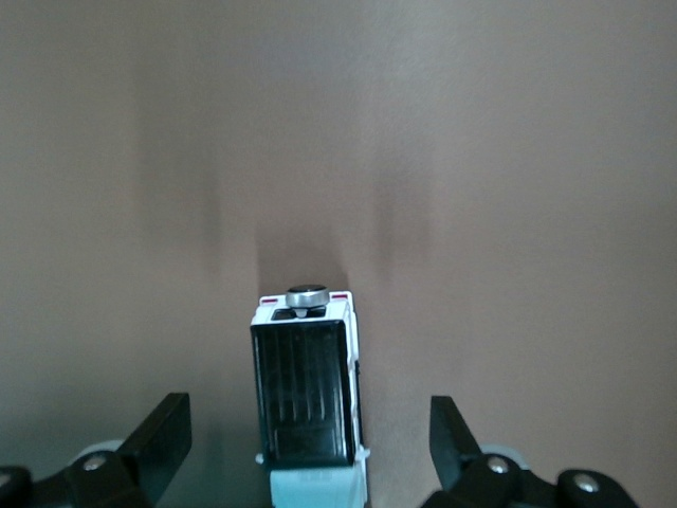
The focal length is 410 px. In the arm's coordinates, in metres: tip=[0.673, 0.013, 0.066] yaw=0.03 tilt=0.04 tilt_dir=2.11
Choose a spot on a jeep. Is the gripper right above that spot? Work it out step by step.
Jeep: at (306, 396)
Where the gripper would land: (316, 391)
Error right in the picture: about -0.004 m
Error up in the picture: about -0.003 m
Picture right, in the arm's axes = (cos(yaw), sin(yaw)) = (cos(0.03), sin(0.03)) = (1.000, 0.030)
Picture up, in the arm's axes = (-sin(yaw), cos(yaw)) = (-0.030, 1.000)
Move = error right * picture right + error up * picture up = -0.004 * (1.000, 0.030) + (-0.003) * (-0.030, 1.000) = (-0.004, -0.003) m
New position = tip + move = (0.673, 0.013) + (-0.004, -0.003) = (0.669, 0.010) m
Distance to move = sqrt((-0.004)^2 + (-0.003)^2) = 0.005 m
Lined up (within 0.02 m)? 0.005 < 0.02, so yes
